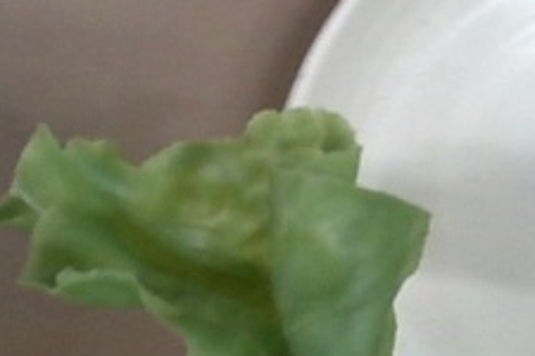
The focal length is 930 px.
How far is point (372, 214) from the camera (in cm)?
13.9
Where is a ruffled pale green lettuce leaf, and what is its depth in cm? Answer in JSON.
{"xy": [248, 238], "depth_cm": 14.0}
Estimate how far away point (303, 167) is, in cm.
14.2
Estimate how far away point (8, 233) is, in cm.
25.3
